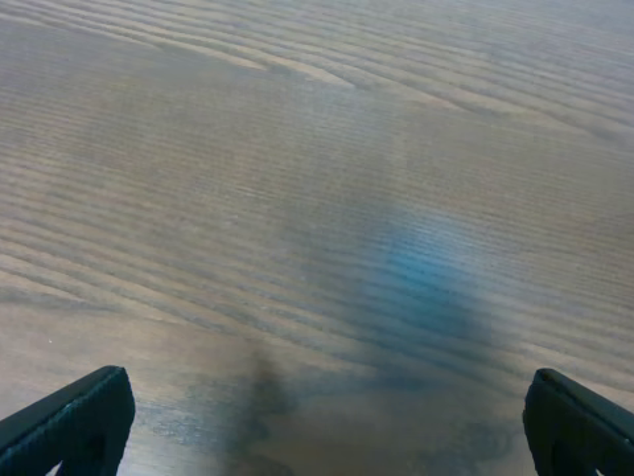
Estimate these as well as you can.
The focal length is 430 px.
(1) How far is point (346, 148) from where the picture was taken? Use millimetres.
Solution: 256 mm
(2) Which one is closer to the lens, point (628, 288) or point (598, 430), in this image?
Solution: Point (598, 430)
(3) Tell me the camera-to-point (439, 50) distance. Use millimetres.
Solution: 314 mm
